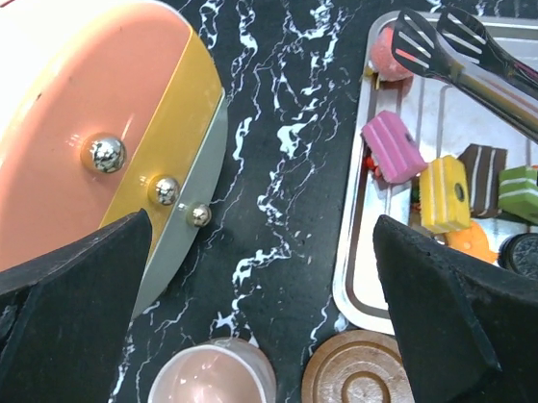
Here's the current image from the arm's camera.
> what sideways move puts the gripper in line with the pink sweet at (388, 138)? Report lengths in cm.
Right: 11.9 centimetres
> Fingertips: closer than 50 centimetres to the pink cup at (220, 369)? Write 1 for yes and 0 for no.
1
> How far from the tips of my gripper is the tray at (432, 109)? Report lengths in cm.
32.3 centimetres
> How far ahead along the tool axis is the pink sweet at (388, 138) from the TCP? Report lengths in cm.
17.9 centimetres
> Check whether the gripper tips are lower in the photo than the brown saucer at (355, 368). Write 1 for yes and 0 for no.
0
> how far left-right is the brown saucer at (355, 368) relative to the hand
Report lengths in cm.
Right: 8.2 centimetres
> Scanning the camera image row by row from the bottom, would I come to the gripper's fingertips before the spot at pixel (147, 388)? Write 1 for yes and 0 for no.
0
